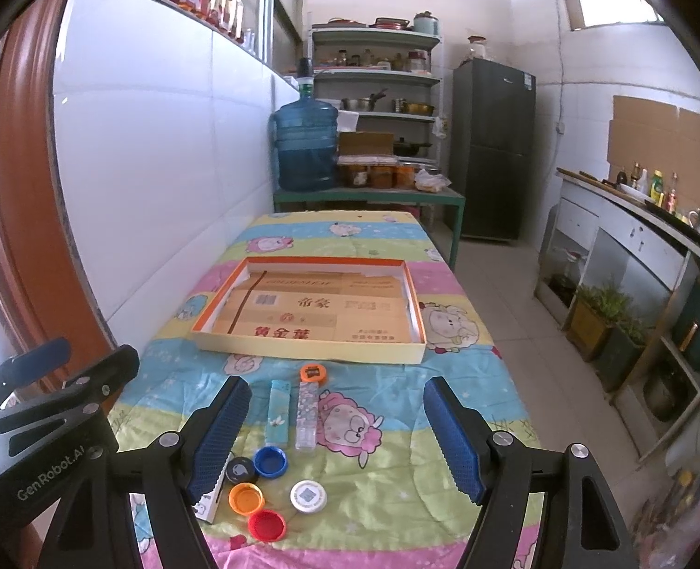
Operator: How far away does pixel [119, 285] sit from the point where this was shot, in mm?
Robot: approximately 300 millimeters
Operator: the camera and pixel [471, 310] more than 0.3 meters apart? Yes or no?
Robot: yes
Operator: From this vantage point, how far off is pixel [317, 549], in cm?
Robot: approximately 15.1 centimeters
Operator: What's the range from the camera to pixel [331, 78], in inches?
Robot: approximately 74.7 inches
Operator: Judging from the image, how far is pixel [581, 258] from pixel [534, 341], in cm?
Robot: approximately 53.5 centimeters
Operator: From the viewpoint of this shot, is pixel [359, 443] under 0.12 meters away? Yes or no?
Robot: no
